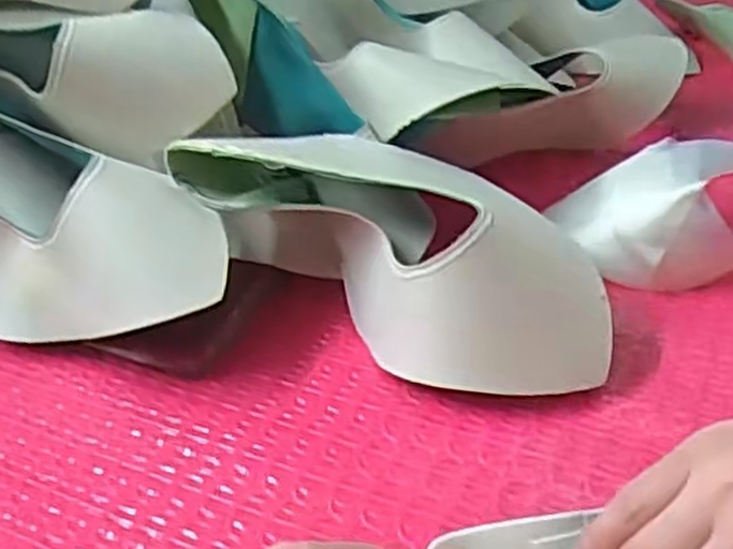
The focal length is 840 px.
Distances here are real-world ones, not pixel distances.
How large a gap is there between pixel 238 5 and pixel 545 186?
265 millimetres

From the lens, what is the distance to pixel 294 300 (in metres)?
0.484

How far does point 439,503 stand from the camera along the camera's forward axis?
357mm

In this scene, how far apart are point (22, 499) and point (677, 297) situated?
357mm

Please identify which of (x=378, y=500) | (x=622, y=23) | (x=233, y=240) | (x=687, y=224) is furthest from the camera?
(x=622, y=23)

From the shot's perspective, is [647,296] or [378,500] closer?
[378,500]

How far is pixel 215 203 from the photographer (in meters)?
0.449

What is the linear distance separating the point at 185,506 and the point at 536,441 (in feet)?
0.524

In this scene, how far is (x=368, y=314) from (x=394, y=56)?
0.161 meters

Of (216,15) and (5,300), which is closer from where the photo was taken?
(5,300)

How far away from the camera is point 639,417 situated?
39.6 cm

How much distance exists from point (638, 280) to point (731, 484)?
10.67 inches

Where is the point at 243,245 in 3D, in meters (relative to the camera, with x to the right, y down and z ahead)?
(-0.074, -0.018, 0.505)

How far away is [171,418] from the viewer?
412 mm

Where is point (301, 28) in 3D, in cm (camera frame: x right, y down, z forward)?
(-4.6, -17.4, 59.4)

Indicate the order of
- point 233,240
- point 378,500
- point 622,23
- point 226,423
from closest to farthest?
point 378,500
point 226,423
point 233,240
point 622,23

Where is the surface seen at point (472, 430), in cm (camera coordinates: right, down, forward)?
(5.0, 7.3, 39.5)

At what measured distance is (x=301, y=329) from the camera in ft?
1.529

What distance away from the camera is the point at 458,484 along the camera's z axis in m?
0.367

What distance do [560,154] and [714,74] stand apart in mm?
261

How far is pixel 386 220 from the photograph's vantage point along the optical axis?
0.459 meters

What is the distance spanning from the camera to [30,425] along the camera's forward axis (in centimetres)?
41.6
